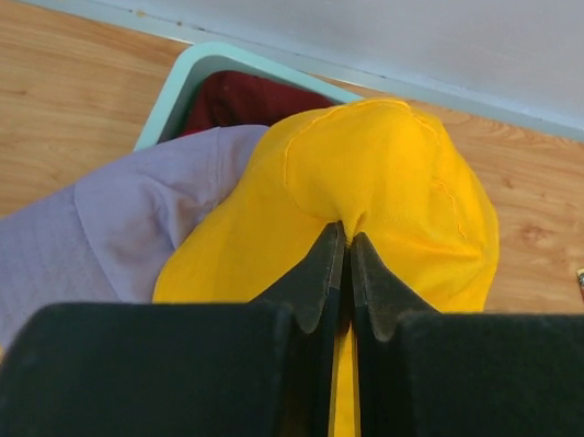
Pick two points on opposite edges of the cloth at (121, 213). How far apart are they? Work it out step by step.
True span: about 7.2 cm
Edges: (101, 169), (154, 284)
Span in the image = sqrt((154 - 101)^2 + (284 - 169)^2) = 127 px
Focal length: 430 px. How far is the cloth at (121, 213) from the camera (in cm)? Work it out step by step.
Distance = focal length * true span / span in the image = 430 * 7.2 / 127 = 24.4 cm
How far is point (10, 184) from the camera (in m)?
0.38
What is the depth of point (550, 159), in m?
0.60
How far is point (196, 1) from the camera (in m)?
0.45
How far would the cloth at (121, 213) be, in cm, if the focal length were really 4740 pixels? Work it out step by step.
Distance = focal length * true span / span in the image = 4740 * 7.2 / 127 = 268.7 cm
